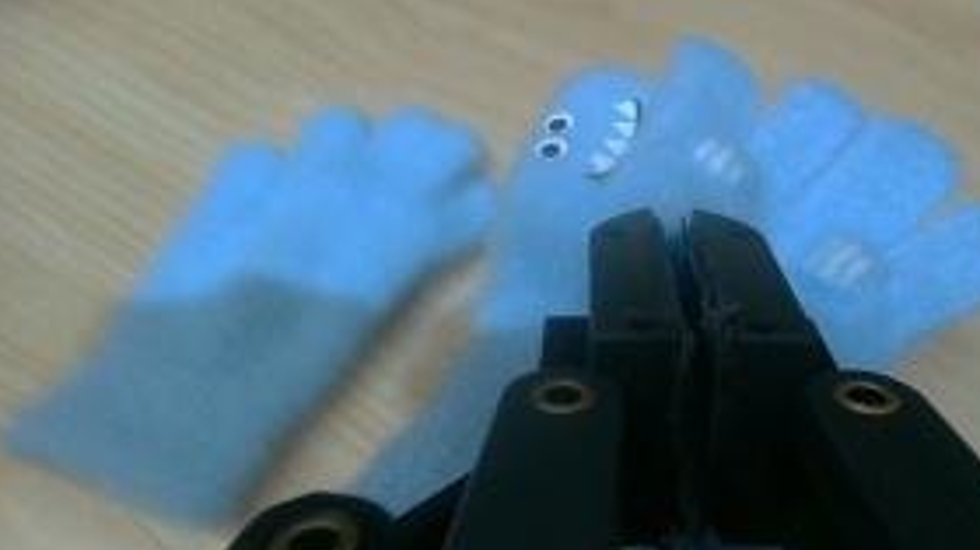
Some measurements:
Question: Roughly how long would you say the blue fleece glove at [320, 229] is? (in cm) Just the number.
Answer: 12.9

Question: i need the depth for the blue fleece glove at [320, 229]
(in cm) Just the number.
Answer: 20.2

